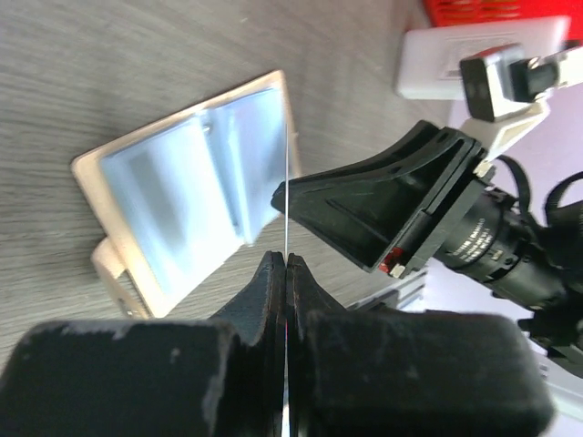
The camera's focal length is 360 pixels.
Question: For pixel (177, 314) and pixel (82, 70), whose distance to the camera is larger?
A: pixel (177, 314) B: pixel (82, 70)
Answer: A

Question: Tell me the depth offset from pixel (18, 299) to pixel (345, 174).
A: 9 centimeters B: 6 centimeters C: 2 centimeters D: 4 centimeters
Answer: A

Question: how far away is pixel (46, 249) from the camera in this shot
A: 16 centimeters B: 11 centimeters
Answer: A

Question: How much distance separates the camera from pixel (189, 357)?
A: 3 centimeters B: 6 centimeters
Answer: A

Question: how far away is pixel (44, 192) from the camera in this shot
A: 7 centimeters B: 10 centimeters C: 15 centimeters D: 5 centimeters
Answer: C

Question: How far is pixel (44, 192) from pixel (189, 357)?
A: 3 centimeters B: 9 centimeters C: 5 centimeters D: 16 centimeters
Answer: D

